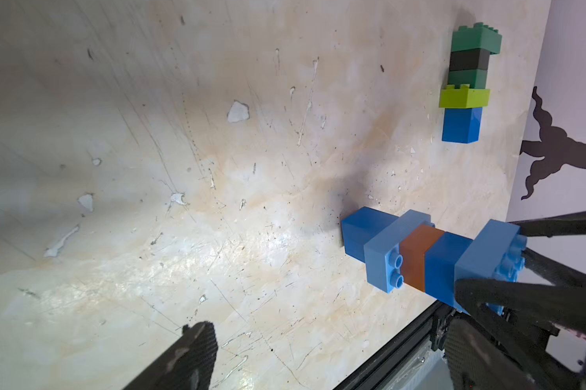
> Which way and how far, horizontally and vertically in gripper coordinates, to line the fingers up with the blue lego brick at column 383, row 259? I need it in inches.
Shift 1.5 inches right and 1.3 inches down.
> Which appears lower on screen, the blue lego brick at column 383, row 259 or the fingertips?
The fingertips are lower in the picture.
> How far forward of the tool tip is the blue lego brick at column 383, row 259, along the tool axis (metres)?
It's 0.078 metres.
